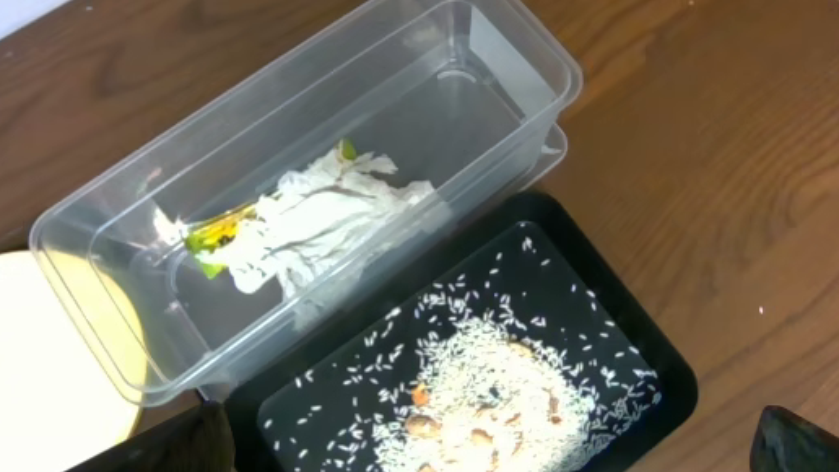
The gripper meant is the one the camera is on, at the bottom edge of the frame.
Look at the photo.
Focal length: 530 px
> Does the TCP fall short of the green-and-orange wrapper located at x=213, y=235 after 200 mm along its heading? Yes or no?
Yes.
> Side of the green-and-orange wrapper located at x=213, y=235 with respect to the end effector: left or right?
Left.
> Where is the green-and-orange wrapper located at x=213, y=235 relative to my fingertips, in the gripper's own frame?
Left 192 mm, then down 67 mm, then forward 270 mm.
